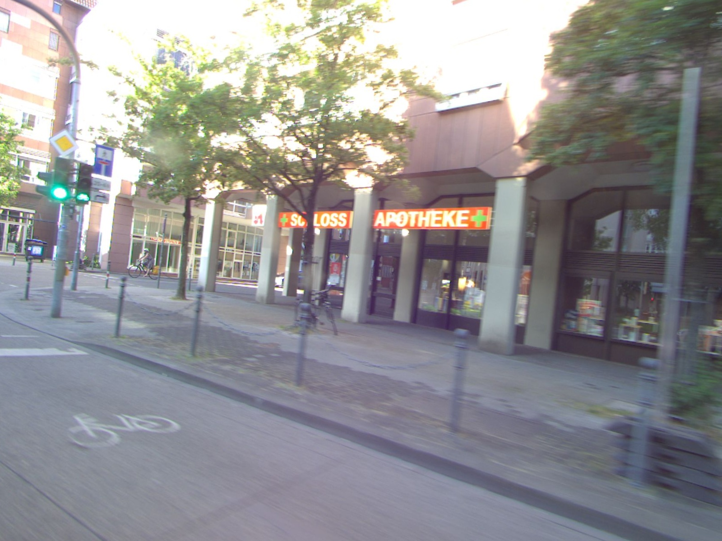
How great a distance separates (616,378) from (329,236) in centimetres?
1275

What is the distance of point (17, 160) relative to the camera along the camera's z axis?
3629cm

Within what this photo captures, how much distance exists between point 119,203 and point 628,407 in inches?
1231

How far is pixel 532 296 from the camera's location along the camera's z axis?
13.0 m

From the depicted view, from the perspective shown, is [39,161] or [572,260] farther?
[39,161]

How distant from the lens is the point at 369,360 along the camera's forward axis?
7.99 metres

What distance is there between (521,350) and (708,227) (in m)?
6.65

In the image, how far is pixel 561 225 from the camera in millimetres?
12678

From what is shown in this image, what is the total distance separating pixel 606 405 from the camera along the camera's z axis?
21.9ft

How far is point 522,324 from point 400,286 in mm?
4651

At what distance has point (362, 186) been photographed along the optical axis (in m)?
14.3

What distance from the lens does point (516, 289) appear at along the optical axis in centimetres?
1072

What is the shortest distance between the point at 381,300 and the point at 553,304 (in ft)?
21.6

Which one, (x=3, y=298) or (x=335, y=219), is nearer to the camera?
(x=3, y=298)

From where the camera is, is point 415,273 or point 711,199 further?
point 415,273

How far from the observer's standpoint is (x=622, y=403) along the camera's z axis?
701 centimetres

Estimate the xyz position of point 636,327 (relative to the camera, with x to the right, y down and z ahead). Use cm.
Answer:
(703, 142, 1134)

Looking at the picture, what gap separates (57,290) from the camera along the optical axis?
1455 centimetres

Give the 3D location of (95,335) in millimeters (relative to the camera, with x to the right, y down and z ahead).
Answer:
(-4705, 1118, 7896)

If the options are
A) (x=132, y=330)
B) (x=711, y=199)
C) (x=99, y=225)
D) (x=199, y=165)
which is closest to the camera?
(x=711, y=199)

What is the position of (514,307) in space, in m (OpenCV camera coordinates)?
(3.68, 0.85, 10.68)

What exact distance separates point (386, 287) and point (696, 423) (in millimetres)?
12333

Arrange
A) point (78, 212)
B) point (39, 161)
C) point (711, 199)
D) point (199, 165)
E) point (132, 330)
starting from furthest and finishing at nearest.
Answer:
point (39, 161), point (78, 212), point (199, 165), point (132, 330), point (711, 199)
